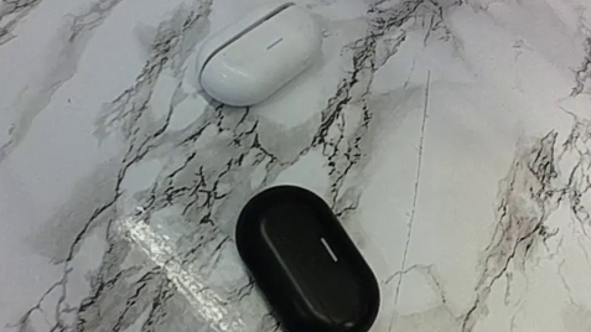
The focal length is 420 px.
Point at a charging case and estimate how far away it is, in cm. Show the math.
Position in the image: (311, 273)
Opposite edges: (264, 295), (350, 239)
Span in pixels = √((350 − 264)² + (295 − 239)²) = 103 px
Physical span ≈ 3.8 cm
Distance = focal length × physical span ÷ span in pixels = 420 × 3.8 ÷ 103 = 15.5 cm
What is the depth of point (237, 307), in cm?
15.5
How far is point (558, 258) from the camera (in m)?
0.183
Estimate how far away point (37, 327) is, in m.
0.138
